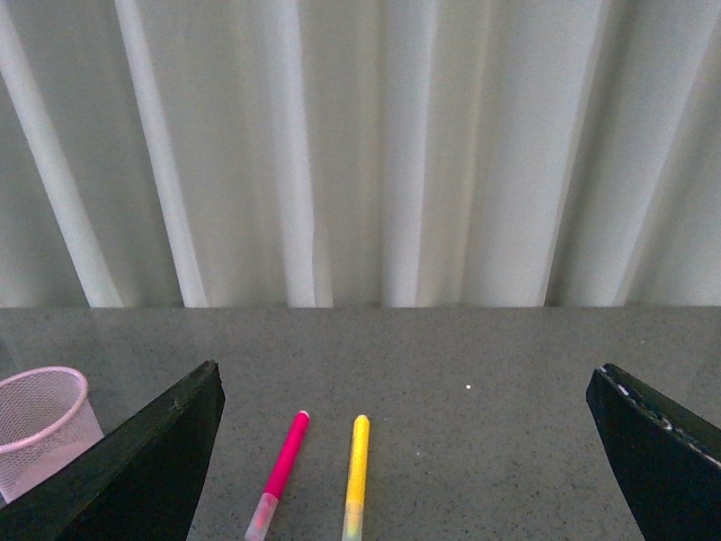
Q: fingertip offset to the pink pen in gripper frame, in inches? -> left: 3.2; down: 11.0; forward: 6.8
